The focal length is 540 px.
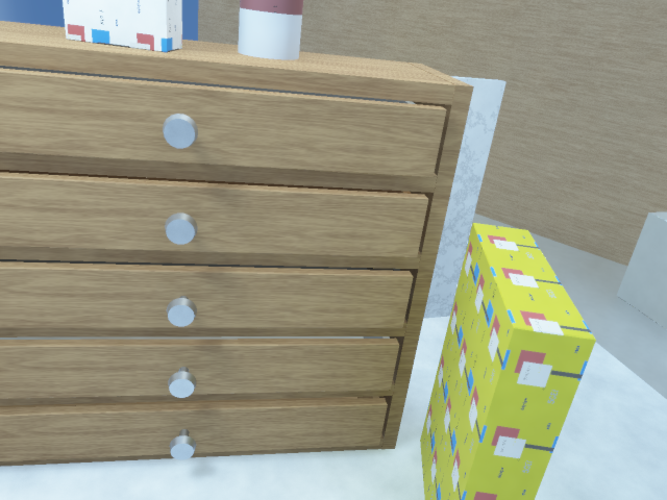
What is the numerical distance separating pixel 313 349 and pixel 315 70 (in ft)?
0.931

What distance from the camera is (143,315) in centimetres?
52.6

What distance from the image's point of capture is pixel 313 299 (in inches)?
21.65

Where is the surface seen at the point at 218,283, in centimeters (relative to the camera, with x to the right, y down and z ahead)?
(-11.2, 3.3, 52.4)

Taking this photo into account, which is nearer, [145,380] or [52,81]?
[52,81]

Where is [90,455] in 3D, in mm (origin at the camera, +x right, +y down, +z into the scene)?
(-266, 225, 591)

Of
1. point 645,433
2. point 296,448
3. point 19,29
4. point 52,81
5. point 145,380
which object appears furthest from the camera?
point 645,433

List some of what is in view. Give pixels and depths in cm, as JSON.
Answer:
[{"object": "box", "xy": [502, 373], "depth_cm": 40.3}]

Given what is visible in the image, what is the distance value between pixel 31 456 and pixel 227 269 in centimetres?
30.4

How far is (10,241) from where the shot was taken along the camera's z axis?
1.549 ft

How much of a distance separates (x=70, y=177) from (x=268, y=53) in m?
0.210

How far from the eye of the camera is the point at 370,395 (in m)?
0.635

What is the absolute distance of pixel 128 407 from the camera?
57.9 cm

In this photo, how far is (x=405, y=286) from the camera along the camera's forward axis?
0.562 metres

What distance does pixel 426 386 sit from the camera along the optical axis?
31.43 inches

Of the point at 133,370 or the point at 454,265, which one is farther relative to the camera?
the point at 454,265

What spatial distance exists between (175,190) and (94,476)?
34.7 cm

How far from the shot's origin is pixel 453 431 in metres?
0.522
